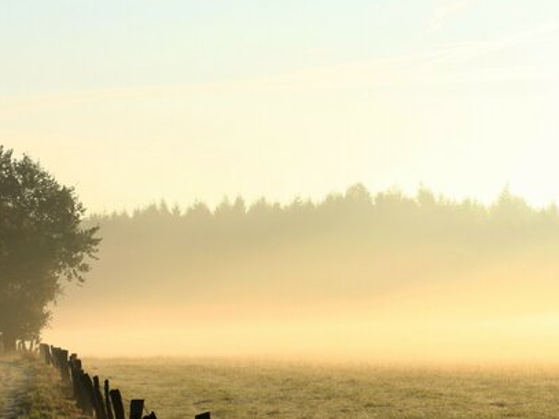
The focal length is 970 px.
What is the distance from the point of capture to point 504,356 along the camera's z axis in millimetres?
75092

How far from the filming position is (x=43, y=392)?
40.6 metres

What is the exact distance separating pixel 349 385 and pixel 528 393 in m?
9.43

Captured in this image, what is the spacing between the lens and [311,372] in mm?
55287

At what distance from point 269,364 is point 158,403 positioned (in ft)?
90.2

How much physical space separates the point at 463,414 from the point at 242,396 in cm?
1156

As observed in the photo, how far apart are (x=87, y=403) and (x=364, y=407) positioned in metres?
10.5

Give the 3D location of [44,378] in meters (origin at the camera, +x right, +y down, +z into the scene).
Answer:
(-12.20, 8.78, 50.02)

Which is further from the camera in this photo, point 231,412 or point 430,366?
point 430,366

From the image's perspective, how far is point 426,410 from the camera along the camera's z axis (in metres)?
35.3

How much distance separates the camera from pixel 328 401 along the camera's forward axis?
39480 mm

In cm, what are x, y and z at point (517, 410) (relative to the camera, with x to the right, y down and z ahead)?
(835, 706, 3434)

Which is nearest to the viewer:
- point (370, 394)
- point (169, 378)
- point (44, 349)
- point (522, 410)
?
point (522, 410)

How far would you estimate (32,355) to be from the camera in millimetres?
78740

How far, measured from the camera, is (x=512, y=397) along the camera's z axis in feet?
127

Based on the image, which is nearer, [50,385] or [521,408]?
[521,408]

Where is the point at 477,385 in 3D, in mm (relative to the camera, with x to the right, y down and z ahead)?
(9055, 8061, 44676)

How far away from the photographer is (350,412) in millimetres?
35402

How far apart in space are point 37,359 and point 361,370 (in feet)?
95.0

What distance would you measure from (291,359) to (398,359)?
859 centimetres

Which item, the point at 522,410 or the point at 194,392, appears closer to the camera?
the point at 522,410

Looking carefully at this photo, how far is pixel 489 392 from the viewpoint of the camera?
4136 centimetres

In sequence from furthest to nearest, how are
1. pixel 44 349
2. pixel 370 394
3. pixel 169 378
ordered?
pixel 44 349, pixel 169 378, pixel 370 394
